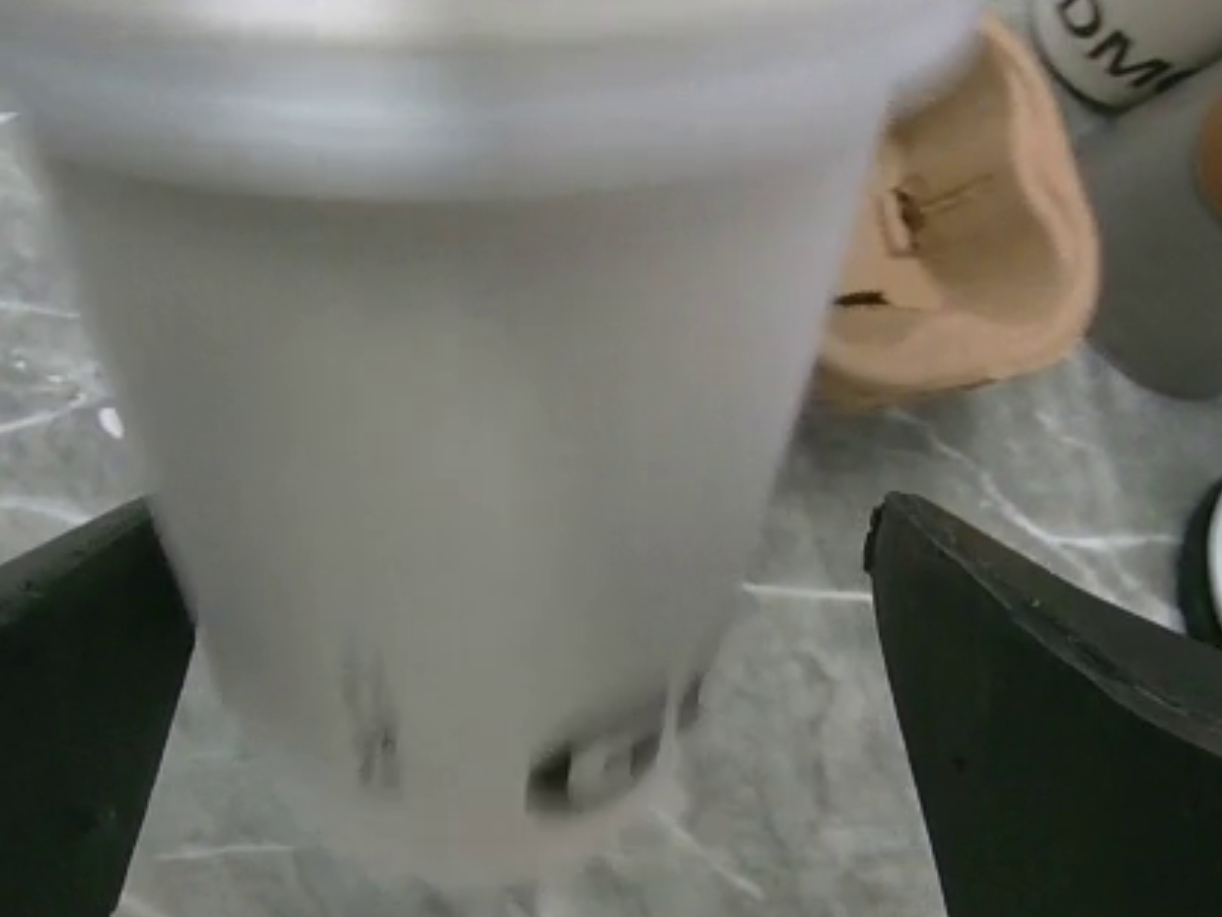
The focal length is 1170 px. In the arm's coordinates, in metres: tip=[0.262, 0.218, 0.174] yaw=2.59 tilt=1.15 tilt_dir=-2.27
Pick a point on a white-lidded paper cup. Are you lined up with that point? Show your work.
White-lidded paper cup: at (457, 31)
Going straight down, the gripper lands at: (533, 522)
Error right in the picture ≈ -0.029 m
Error up in the picture ≈ 0.016 m
Picture right, in the arm's axes = (cos(yaw), sin(yaw)) = (cos(2.59), sin(2.59)) = (-0.852, 0.524)
Picture up, in the arm's axes = (-sin(yaw), cos(yaw)) = (-0.524, -0.852)
Move = error right × picture right + error up × picture up = -0.029 × (-0.852, 0.524) + 0.016 × (-0.524, -0.852) = (0.016, -0.029) m
Target = tip + move = (0.262, 0.218) + (0.016, -0.029) = (0.278, 0.189) m
Length of the move = √(0.016² + (-0.029)²) = 0.033 m
Lined up (within 0.02 m)? 0.033 ≥ 0.02, so no
